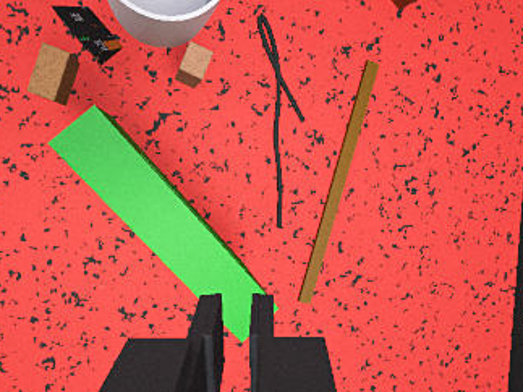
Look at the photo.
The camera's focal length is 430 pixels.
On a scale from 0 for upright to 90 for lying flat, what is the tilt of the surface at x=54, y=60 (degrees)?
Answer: Around 90 deg.
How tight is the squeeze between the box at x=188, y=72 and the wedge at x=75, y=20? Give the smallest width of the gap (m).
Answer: Around 0.052 m.
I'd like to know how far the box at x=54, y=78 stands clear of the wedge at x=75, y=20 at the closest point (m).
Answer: Around 0.013 m.
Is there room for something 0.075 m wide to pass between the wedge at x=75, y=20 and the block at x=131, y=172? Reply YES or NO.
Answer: NO.
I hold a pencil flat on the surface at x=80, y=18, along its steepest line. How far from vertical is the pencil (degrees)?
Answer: Around 25 deg.
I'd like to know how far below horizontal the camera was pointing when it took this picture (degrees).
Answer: Around 74 deg.
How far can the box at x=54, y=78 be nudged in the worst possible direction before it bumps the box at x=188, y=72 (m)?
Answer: Around 0.084 m.
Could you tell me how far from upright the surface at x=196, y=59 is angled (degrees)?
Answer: Around 90 deg.
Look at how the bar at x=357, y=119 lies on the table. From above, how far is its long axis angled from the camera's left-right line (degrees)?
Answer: Around 74 deg.
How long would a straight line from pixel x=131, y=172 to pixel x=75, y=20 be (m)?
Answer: Around 0.156 m.
